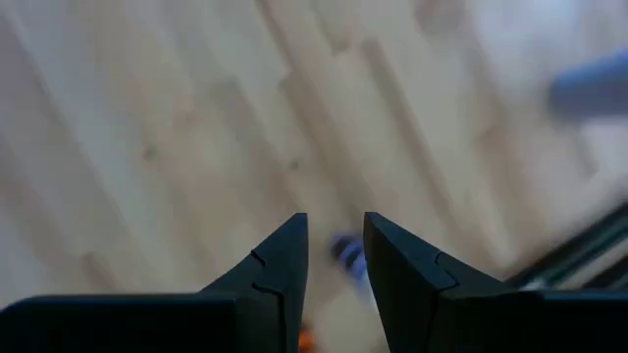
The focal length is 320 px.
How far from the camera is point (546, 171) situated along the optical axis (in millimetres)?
332

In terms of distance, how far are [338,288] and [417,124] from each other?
0.17m

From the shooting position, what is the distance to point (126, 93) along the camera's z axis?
0.26 meters

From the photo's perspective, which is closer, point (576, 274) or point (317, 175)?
point (317, 175)

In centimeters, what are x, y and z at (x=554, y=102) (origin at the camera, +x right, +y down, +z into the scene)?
(25.2, -7.5, 32.7)

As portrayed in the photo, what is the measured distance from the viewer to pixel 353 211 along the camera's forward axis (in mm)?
294

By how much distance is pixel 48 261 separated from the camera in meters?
0.25

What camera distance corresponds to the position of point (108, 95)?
0.831 feet

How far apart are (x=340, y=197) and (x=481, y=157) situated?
0.15 meters

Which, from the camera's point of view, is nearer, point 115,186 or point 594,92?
point 115,186

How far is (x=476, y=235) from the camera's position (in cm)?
31.9

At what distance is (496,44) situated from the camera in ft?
1.04

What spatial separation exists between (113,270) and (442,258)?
273mm

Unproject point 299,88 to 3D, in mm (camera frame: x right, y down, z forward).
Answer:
(-10, -76, 282)

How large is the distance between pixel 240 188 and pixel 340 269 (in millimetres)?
116

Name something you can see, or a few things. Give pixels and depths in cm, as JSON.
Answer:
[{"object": "blurred small bottle", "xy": [348, 252], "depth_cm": 28.9}]

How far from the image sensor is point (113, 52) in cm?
25.3

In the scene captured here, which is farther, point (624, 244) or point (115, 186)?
point (624, 244)
